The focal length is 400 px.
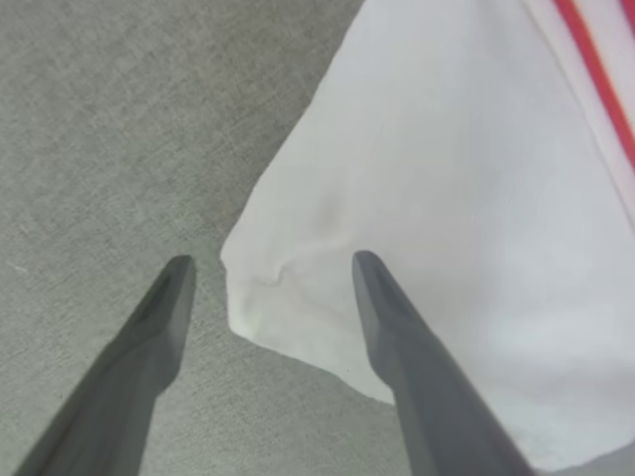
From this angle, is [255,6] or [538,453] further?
[538,453]

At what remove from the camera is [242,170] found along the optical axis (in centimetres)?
11.4

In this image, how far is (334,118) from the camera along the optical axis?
0.106 m

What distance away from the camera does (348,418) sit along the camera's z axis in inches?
5.77

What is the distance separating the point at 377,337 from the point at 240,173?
0.060 meters

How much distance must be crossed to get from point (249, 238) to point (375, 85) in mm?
57

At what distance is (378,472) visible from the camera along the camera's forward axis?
15.8 cm

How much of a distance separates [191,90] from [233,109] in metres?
0.013

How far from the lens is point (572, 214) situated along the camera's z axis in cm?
10.8

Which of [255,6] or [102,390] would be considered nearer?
[102,390]

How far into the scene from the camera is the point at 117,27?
0.342 feet

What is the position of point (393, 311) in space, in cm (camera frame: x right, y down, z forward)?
(1.6, 1.6, 8.5)

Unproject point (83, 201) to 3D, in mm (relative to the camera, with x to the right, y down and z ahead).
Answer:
(-77, -12, 125)

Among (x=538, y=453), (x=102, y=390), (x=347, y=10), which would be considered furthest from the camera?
(x=538, y=453)

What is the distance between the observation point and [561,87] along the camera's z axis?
0.098 metres

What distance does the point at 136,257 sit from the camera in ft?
0.425

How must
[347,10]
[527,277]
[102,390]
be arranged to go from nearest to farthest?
[102,390] → [347,10] → [527,277]

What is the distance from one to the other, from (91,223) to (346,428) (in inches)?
4.62

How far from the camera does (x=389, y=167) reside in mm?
109

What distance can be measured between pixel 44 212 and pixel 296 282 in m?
0.089

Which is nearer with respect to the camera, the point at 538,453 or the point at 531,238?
the point at 531,238

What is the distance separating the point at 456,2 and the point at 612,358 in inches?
4.47

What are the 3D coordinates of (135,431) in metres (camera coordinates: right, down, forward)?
(-0.033, 0.035, 0.069)
